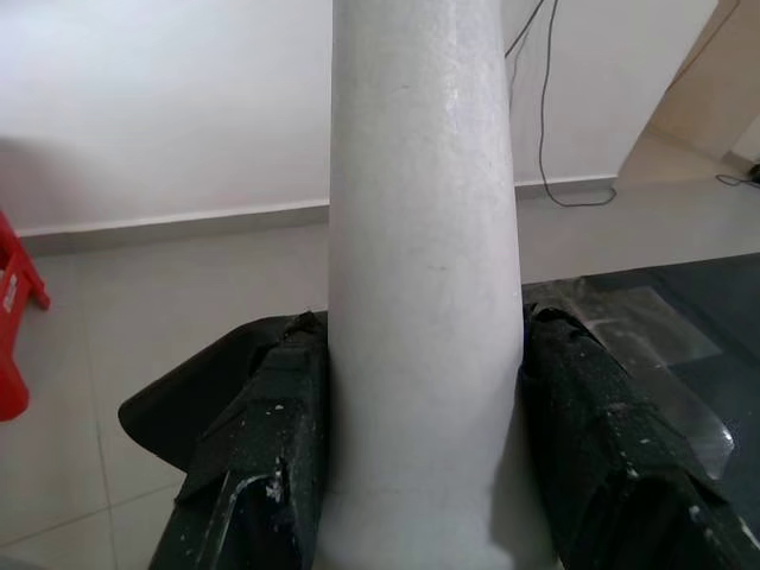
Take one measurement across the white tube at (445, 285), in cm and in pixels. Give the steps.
Actual size ~ 3.1 cm
Edges: (330, 285), (519, 285)
Apparent size = 519 - 330 = 189 px
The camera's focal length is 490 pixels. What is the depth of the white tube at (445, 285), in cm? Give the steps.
Distance = focal length * actual size / apparent size = 490 * 3.1 / 189 = 8.0 cm
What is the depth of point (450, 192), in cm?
7.5
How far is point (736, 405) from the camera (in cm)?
24.1
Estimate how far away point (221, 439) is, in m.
0.063
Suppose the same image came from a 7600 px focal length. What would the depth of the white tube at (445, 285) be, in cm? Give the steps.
Distance = focal length * actual size / apparent size = 7600 * 3.1 / 189 = 124.7 cm
